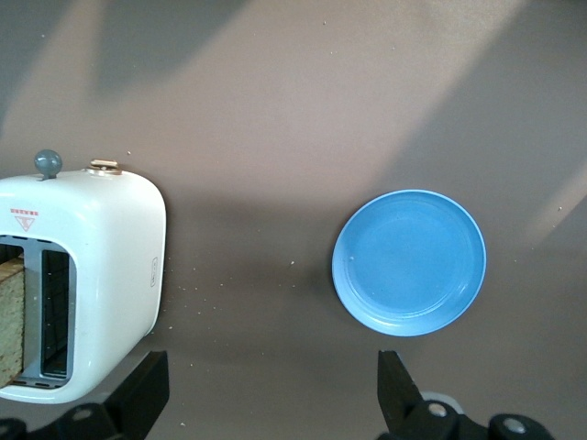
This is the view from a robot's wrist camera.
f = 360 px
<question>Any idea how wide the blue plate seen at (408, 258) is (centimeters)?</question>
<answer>20</answer>
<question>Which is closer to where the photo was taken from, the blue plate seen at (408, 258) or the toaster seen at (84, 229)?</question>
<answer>toaster</answer>
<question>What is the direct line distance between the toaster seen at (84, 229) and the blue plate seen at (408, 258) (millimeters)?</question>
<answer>379</answer>
